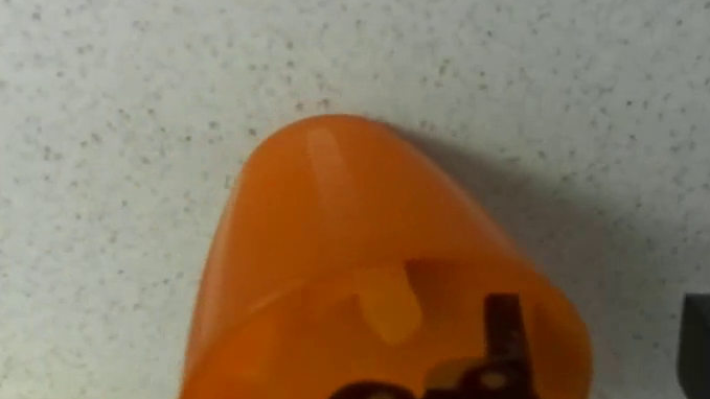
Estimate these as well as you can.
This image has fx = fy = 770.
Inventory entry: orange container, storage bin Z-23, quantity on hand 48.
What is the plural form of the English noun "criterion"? The plural form of "criterion" is "criteria".
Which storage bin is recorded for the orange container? The recorded storage bin is Z-23.
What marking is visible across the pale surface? Small, scattered dark speckles.
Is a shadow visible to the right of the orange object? Yes, it is.
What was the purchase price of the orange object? The photo cannot show that.
Depth of the orange cup at <336, 196> from the viewer in inches? Roughly is fine. 6 in.
If I'm looking through this camera, how far away is the spot at pixel <334, 18> in inches? Roughly is fine. Somewhere near 8 in.
